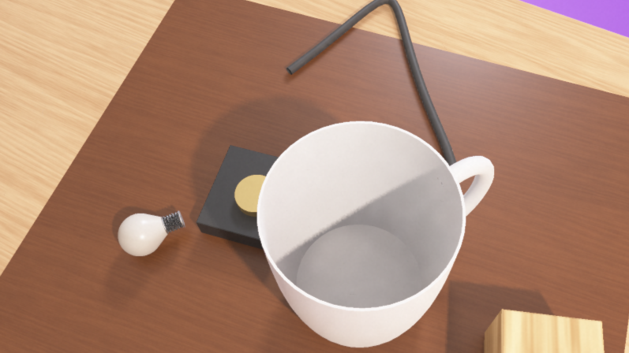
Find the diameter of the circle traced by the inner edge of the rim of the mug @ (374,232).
96 mm.
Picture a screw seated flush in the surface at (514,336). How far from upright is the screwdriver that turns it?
0°.
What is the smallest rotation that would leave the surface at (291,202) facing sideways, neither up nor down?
3°.
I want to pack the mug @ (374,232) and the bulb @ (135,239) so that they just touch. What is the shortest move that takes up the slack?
73 mm.
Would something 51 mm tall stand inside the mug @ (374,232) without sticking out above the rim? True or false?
True.
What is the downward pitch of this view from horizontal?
62°.
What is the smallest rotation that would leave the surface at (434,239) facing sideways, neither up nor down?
6°.
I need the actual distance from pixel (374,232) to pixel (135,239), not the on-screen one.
151 mm.
